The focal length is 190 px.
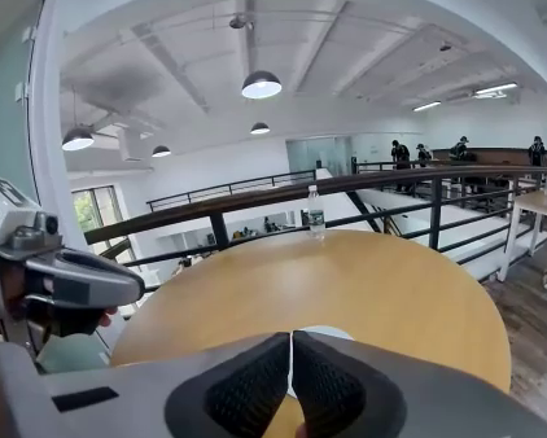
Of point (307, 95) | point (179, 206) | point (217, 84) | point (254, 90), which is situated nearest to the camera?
point (179, 206)

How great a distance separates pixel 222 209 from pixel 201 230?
17.439ft

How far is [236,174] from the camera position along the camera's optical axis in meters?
6.112

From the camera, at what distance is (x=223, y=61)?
3566mm

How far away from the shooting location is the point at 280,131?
5925mm

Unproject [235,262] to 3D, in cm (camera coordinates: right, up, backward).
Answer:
(-15.7, -17.4, -77.7)

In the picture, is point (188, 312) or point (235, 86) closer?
point (188, 312)

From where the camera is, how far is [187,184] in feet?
19.979

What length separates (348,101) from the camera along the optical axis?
5779 mm

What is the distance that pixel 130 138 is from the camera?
340.5 centimetres

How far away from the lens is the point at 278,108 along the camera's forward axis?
18.911ft

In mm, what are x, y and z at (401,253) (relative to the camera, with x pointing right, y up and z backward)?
(435, -114, -579)

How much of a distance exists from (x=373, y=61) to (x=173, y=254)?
566.5 cm

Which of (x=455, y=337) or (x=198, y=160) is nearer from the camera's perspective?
(x=455, y=337)

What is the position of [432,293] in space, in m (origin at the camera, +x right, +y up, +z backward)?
(0.383, -0.178, -0.365)

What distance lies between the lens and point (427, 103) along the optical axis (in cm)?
512.6

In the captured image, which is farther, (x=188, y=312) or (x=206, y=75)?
(x=206, y=75)

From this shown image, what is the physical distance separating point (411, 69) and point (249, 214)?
6151mm

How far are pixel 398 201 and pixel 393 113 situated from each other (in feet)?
12.701

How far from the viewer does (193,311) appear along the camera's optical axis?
503 mm

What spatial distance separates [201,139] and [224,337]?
6.459m

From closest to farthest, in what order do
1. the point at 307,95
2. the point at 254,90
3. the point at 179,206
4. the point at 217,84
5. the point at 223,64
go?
1. the point at 179,206
2. the point at 254,90
3. the point at 223,64
4. the point at 217,84
5. the point at 307,95

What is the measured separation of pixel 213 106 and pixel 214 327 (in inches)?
261.14
